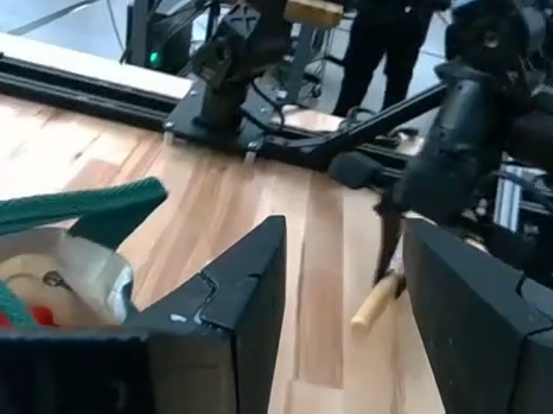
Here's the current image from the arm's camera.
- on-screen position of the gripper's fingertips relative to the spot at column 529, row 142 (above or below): Below
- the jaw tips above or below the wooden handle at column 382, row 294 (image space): Above
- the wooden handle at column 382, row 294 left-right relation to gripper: Right
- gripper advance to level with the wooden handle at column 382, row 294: 9.3 inches
